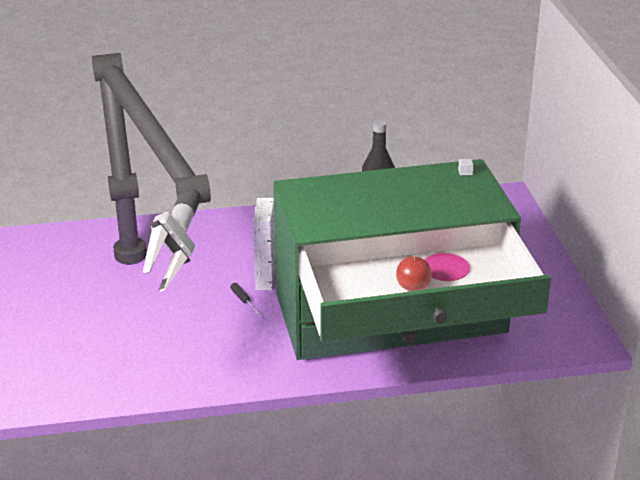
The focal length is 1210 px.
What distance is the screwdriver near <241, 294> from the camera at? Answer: The distance between the camera and the screwdriver near <241, 294> comes out to 2.63 m.
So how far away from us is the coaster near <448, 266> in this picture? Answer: The camera sees the coaster near <448, 266> at a depth of 2.40 m.
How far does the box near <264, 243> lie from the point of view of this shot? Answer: In camera coordinates, the box near <264, 243> has a depth of 2.61 m.
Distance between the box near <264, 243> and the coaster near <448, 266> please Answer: The 3D distance between the box near <264, 243> and the coaster near <448, 266> comes to 0.43 m.
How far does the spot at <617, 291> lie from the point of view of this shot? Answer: The estimated depth of the spot at <617, 291> from the camera is 2.52 m.
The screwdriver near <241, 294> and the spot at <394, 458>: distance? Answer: A string stretched from the screwdriver near <241, 294> to the spot at <394, 458> would measure 0.83 m.
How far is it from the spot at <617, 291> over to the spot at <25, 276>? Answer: distance from the spot at <617, 291> to the spot at <25, 276> is roughly 1.30 m
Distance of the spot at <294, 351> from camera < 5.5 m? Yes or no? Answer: Yes
